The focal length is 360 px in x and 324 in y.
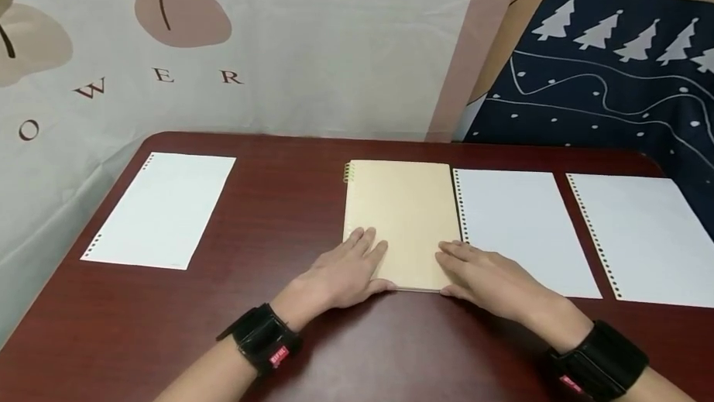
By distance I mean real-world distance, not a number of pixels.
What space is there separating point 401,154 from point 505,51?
26.4 centimetres

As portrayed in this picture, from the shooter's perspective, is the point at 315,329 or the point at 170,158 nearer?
the point at 315,329

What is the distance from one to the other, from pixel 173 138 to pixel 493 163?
647mm

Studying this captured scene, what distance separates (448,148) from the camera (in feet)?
2.384

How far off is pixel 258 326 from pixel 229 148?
449 millimetres

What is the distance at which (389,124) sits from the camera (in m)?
0.690

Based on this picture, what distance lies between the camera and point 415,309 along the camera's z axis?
52.2cm

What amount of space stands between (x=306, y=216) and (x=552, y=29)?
0.487m

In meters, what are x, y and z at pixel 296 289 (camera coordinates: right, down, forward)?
(-0.072, 0.113, 0.430)

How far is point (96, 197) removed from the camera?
0.653m

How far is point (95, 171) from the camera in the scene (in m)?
0.652

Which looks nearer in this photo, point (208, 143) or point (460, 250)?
point (460, 250)

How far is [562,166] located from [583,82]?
0.542ft

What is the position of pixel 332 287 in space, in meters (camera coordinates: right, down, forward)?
(-0.029, 0.112, 0.435)

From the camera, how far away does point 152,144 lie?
71.2cm

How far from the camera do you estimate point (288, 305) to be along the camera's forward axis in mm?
416

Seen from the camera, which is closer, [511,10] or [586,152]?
[511,10]

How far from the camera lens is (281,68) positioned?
588 mm

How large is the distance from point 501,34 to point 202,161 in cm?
57.3

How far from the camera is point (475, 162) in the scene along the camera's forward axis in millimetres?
676

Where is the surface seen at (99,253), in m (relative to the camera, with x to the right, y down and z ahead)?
(-0.412, 0.092, 0.567)
